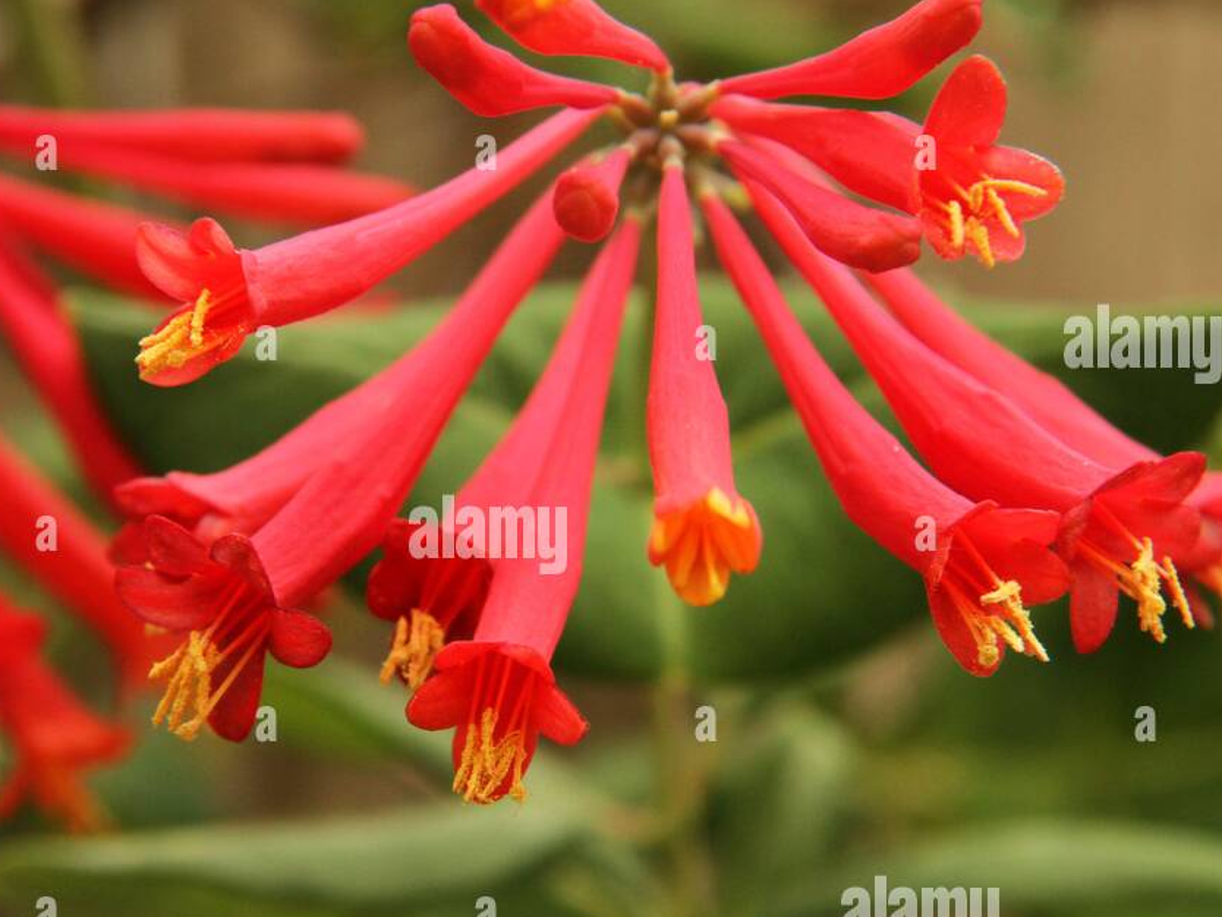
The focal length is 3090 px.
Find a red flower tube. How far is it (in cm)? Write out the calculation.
Position in the image: (523, 592)
Opposite edges: (471, 797), (632, 220)
Size in the image = √((632 - 471)² + (797 - 220)²) = 599 px
True size ≈ 4.2 cm
Depth = focal length · true size / size in the image = 3090 · 4.2 / 599 = 21.7 cm
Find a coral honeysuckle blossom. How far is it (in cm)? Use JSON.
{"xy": [838, 227], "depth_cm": 21.6}
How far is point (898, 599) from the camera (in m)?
0.268
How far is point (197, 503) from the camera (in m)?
0.225
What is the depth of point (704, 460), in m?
0.219
